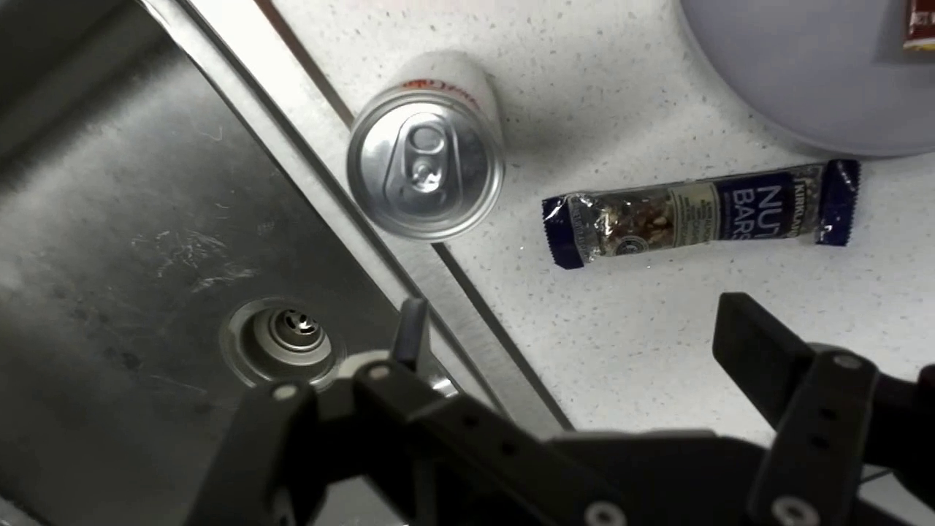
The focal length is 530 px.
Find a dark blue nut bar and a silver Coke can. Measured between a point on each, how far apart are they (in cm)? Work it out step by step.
Dark blue nut bar: at (793, 201), depth ≈ 27.9 cm
Silver Coke can: at (426, 163), depth ≈ 18.1 cm
Difference across the image ≈ 18.3 cm
Depth difference = 27.9 - 18.1 = 9.8 cm
Distance = √(difference across the image² + depth difference²) = √(18.3² + 9.8²) = 20.8 cm
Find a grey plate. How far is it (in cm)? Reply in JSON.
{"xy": [806, 55], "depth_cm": 25.8}
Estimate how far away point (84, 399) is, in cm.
52.2
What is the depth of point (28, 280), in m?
0.466
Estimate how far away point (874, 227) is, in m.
0.304
